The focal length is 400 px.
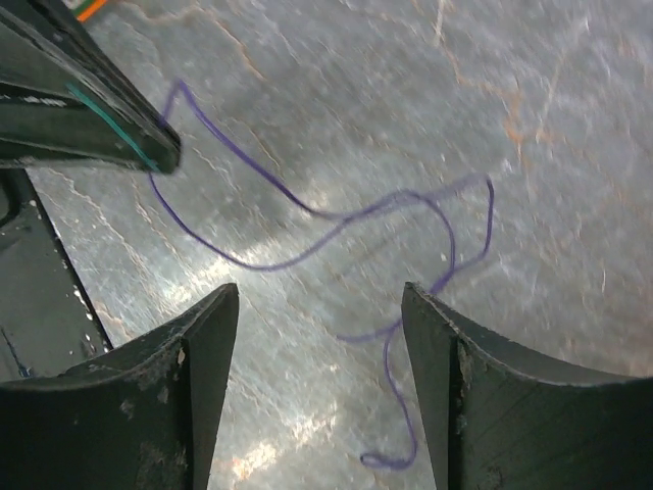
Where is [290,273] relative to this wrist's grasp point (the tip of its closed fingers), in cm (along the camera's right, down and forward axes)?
(-2.0, -0.1, 10.8)

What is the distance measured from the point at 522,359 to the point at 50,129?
0.155m

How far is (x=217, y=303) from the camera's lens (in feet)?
0.399

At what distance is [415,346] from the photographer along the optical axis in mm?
131

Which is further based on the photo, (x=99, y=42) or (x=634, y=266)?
(x=99, y=42)

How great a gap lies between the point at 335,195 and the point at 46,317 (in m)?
0.218

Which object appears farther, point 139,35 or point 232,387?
point 139,35

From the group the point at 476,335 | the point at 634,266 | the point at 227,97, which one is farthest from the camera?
the point at 227,97

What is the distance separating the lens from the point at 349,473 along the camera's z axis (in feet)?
0.791

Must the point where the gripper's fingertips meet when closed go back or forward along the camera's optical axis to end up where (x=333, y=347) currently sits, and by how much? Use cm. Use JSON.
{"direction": "forward", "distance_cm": 10.0}

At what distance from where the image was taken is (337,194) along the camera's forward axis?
258 mm

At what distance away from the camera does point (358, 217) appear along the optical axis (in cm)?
25.4

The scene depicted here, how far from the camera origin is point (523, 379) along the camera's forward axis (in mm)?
64

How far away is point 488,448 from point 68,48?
153 millimetres

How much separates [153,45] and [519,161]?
264mm

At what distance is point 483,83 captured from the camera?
0.251 m

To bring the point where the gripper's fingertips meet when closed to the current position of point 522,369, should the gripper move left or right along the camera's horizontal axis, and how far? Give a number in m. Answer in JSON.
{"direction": "right", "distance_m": 0.039}

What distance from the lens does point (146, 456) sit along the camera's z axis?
0.072 metres

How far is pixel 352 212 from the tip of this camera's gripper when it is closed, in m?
0.115

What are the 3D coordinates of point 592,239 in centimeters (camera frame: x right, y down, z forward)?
(15.9, -0.4, 23.4)

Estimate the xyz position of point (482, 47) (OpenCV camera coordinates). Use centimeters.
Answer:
(10.1, -12.7, 25.3)

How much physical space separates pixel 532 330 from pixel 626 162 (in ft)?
0.377

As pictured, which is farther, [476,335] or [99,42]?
[99,42]

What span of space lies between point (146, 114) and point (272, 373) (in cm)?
17.2

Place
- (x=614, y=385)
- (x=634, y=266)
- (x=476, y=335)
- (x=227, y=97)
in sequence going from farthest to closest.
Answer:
(x=227, y=97)
(x=634, y=266)
(x=476, y=335)
(x=614, y=385)

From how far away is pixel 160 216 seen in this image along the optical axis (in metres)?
0.273

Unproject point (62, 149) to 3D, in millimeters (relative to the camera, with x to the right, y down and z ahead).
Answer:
(-92, -34, 138)
